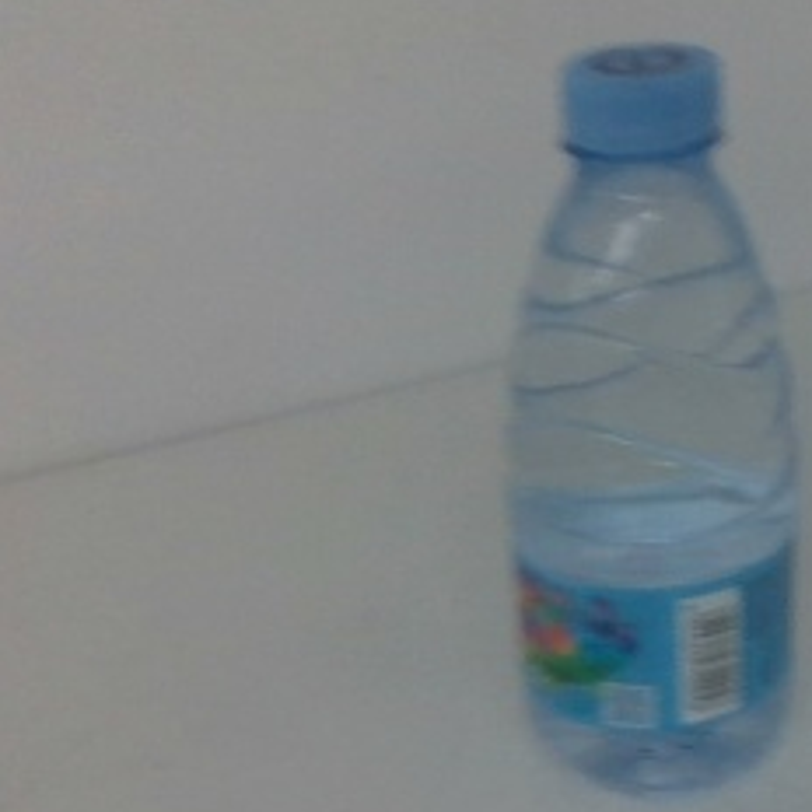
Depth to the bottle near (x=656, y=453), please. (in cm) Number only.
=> 32.1
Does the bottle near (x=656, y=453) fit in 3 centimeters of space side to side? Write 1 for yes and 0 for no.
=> 0
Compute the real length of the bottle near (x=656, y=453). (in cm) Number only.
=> 16.2
